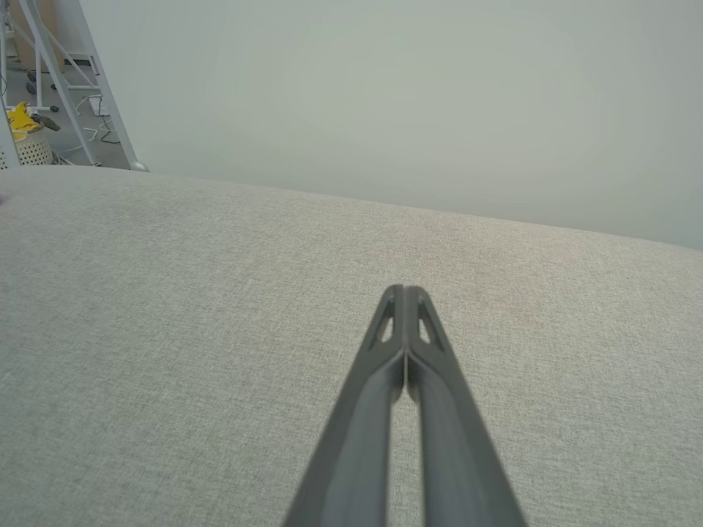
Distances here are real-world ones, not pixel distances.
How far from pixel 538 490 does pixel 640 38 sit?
55.1cm

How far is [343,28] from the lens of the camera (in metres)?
0.54

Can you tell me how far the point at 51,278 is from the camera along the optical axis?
0.34 m

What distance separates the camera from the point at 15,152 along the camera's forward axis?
111.4 centimetres

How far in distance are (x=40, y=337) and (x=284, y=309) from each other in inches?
6.95

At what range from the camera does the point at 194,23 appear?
0.61 metres

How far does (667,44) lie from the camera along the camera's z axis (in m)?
0.41

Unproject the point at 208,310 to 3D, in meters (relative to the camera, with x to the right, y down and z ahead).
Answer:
(-0.112, 0.037, 0.299)

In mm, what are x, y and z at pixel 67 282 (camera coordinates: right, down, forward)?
(-242, 17, 330)

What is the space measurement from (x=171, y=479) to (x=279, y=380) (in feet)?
0.25

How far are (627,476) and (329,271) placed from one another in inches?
10.20

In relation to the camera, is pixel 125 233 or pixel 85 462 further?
pixel 125 233

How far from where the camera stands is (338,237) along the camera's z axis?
38.0 centimetres

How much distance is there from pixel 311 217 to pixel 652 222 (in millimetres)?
572

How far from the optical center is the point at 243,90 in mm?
653

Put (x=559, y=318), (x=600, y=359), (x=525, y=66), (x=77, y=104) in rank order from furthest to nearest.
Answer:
(x=77, y=104)
(x=525, y=66)
(x=559, y=318)
(x=600, y=359)

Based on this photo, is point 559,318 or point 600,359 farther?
point 559,318

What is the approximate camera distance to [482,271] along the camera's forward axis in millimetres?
337

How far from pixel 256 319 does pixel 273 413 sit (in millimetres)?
81

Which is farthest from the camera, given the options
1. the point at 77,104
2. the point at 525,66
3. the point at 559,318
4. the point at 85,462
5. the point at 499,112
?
the point at 77,104

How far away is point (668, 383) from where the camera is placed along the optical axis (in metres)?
0.24

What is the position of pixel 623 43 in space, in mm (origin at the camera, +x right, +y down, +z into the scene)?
(358, -292, 427)

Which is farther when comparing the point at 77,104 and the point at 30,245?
the point at 77,104
